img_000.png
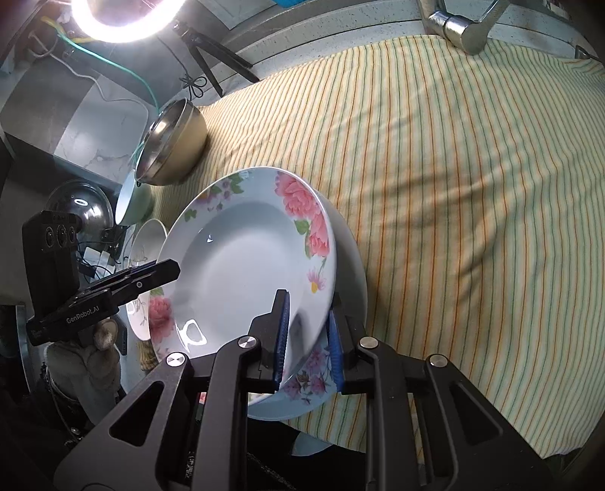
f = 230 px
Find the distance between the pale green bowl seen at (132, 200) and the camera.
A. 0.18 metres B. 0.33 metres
B

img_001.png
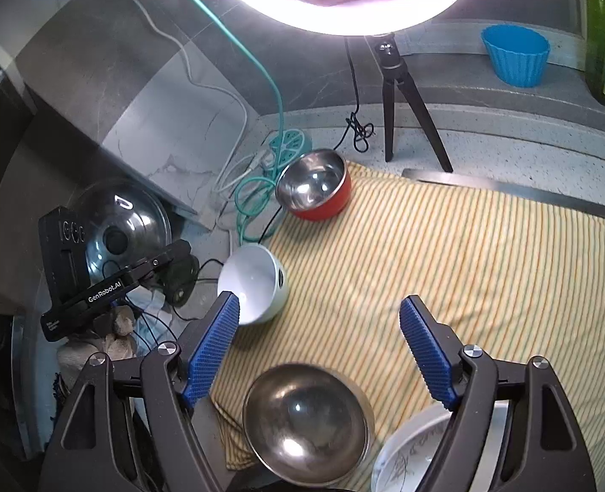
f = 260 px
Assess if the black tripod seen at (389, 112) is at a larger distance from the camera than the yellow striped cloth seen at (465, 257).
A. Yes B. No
A

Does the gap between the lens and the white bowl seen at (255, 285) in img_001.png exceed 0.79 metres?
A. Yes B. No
B

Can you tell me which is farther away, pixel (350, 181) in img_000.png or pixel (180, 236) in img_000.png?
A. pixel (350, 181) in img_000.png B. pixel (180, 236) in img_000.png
B

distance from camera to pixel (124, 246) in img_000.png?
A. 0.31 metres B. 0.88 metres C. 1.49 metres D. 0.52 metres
D

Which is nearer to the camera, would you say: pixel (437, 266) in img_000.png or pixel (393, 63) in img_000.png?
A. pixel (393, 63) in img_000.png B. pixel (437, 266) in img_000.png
B

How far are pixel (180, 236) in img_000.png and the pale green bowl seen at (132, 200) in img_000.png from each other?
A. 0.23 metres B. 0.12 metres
A

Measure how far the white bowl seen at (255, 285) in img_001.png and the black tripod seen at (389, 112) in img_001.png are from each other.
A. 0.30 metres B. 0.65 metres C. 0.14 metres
A

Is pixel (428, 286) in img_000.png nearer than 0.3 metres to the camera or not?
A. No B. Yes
B

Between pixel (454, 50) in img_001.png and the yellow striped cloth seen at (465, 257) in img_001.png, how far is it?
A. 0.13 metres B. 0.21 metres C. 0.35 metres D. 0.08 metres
C

